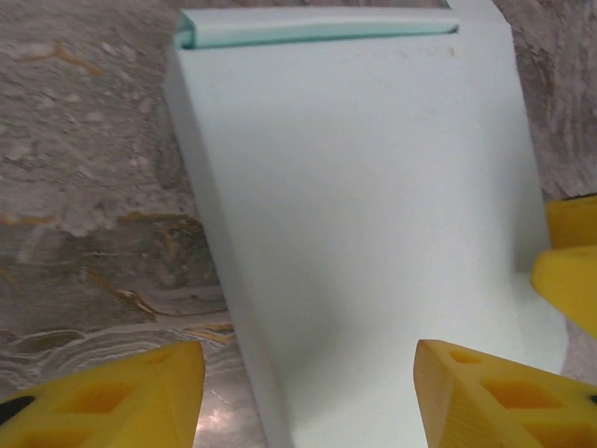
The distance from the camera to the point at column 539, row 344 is 15.5 cm.
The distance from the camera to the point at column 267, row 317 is 9.7 cm.
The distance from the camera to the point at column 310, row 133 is 10.5 cm.
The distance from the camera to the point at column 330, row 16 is 10.6 cm.
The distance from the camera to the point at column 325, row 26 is 10.5 cm.
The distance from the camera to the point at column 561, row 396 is 6.3 cm.
